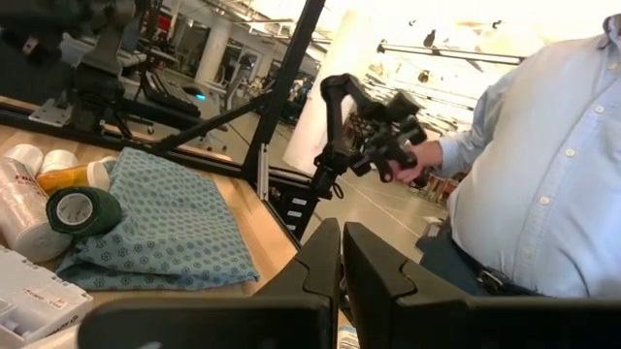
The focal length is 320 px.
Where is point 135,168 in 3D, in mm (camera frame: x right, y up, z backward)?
(-291, 16, -511)

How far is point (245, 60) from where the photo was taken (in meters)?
4.48

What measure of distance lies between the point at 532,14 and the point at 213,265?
5114mm

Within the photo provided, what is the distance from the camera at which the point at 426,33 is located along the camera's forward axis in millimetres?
4786

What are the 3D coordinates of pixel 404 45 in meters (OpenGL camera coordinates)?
(1.452, 2.117, -4.986)

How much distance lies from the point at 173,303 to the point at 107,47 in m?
0.71

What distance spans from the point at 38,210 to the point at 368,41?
15.263ft

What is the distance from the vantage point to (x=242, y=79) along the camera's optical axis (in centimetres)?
454.5

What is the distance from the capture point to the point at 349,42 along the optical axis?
4374mm

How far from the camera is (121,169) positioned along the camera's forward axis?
475mm

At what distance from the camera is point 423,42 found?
4.83 metres

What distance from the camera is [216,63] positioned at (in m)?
4.44

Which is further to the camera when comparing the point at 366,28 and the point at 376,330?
the point at 366,28

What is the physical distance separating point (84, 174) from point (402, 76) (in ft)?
17.11

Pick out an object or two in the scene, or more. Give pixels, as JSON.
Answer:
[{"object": "person", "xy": [543, 165]}]

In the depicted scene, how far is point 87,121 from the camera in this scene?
65.4 cm

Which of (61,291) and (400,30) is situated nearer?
(61,291)

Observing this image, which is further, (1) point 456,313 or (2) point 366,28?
(2) point 366,28
